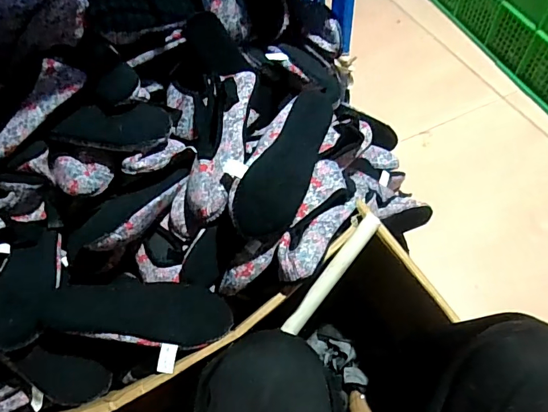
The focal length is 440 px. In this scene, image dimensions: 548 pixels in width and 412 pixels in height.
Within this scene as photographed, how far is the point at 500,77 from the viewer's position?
1300 millimetres

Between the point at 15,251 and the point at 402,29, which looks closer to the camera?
the point at 15,251

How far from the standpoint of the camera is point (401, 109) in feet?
4.071

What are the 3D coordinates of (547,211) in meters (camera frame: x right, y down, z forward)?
(0.627, 0.012, 1.008)

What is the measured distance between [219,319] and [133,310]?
0.117m

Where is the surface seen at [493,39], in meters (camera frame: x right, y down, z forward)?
(0.673, -0.511, 1.347)

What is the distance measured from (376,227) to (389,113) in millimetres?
680

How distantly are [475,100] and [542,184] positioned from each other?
324mm

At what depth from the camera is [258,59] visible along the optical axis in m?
0.834

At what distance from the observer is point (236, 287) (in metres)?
0.643

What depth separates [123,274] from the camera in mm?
687

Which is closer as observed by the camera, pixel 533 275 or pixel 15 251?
pixel 15 251

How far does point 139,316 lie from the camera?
1.935 feet

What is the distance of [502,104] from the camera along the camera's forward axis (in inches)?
48.51

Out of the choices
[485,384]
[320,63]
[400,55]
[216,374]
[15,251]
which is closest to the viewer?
[485,384]

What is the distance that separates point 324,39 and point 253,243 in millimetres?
449

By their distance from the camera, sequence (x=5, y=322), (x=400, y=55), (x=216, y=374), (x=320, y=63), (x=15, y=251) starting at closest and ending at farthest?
1. (x=216, y=374)
2. (x=5, y=322)
3. (x=15, y=251)
4. (x=320, y=63)
5. (x=400, y=55)

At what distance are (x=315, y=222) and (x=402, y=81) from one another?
85.0 cm

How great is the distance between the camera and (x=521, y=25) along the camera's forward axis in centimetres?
123.2

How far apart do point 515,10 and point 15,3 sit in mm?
1242

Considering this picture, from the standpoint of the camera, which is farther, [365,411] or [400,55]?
[400,55]

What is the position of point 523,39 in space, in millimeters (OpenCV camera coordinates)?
(702, -467, 1235)

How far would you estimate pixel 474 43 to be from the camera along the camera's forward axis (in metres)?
1.394
